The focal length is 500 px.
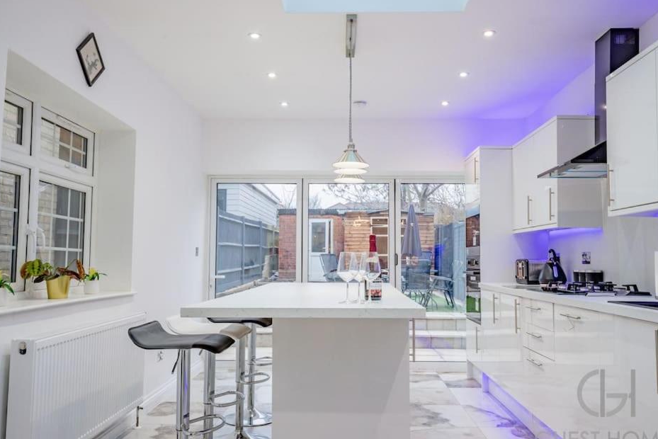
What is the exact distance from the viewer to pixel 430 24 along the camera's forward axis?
315 cm

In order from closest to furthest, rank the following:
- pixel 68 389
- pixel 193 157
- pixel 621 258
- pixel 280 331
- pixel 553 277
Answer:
pixel 280 331, pixel 68 389, pixel 621 258, pixel 553 277, pixel 193 157

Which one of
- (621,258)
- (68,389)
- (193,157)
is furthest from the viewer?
(193,157)

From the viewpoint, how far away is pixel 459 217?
5.29 meters

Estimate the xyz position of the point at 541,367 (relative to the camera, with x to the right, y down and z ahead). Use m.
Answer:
(1.31, 0.91, 3.05)

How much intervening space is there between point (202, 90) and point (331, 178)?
178 cm

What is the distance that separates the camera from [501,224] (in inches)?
179

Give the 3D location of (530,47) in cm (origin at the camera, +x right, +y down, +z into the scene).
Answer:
(141, -120, 348)

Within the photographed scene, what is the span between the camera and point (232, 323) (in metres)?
3.12

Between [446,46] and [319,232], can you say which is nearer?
[446,46]

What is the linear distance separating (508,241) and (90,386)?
352cm

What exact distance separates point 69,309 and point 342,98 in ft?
9.57

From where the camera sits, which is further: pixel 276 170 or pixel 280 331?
pixel 276 170

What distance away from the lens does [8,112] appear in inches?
108

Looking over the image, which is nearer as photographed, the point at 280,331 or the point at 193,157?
the point at 280,331

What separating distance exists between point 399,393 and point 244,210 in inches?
153

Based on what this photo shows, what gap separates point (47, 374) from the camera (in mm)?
2431

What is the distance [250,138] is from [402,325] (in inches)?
146

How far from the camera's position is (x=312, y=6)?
3.00 metres

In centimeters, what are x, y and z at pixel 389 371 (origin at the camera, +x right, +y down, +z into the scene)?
(26, 66, 216)

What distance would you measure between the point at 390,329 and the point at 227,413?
2040mm

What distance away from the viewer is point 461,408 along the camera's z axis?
12.6 ft

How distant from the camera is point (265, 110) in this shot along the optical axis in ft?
16.7
